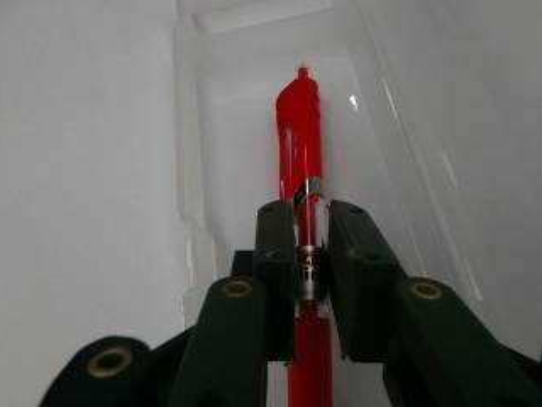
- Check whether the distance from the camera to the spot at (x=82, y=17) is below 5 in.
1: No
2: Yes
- 1
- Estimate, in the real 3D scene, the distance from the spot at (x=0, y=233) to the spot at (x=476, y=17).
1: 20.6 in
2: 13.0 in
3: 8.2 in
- 3
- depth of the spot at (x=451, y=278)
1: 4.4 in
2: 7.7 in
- 1
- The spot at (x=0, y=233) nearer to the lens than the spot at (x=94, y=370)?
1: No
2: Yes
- 1
